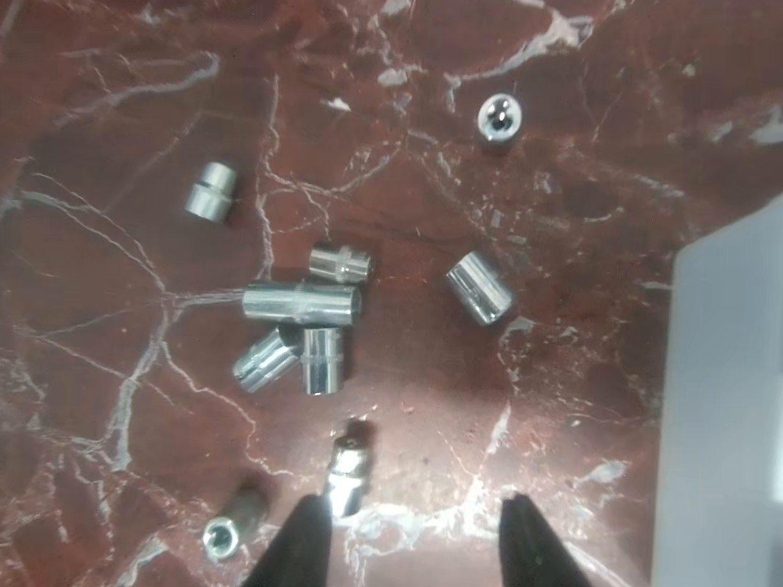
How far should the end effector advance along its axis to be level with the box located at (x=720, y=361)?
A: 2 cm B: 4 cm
B: 4 cm

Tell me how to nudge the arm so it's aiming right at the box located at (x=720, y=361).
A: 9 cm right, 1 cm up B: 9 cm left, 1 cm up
A: 9 cm right, 1 cm up

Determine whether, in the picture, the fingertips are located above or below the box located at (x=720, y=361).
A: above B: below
B: below

